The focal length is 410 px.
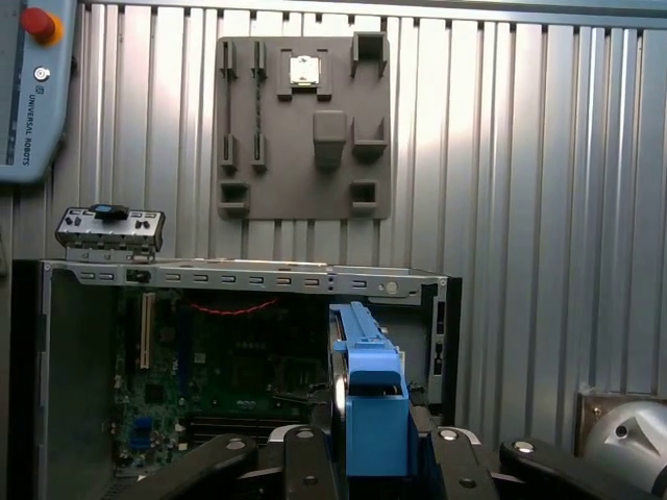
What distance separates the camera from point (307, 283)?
328mm

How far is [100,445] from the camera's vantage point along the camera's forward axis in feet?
1.500

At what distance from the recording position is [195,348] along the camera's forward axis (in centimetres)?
48.0

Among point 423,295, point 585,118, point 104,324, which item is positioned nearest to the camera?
point 423,295

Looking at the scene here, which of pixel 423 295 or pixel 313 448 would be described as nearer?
pixel 313 448

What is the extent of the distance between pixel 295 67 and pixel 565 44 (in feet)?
1.095

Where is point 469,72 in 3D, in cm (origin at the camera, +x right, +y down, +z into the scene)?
(16.7, -22.4, 50.2)

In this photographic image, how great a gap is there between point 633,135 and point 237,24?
0.506 m

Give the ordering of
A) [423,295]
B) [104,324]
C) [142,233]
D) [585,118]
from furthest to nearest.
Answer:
[585,118] > [104,324] > [142,233] > [423,295]

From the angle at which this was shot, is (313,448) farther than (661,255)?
No

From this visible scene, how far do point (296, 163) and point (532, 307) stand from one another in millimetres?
337

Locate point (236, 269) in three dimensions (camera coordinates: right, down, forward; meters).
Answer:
(-0.079, 0.011, 0.337)

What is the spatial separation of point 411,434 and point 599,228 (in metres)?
0.492

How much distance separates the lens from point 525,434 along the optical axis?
506 millimetres

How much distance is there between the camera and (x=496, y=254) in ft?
1.651

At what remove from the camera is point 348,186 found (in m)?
0.495

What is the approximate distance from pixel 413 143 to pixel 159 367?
15.83 inches

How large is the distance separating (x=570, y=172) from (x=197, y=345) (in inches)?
19.56

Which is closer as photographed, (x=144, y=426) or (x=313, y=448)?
(x=313, y=448)

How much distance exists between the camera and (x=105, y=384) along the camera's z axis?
467 millimetres

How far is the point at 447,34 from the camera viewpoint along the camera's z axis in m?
0.504

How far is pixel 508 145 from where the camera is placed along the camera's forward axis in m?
0.503

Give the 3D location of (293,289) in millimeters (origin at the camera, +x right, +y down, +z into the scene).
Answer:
(-32, 27, 328)
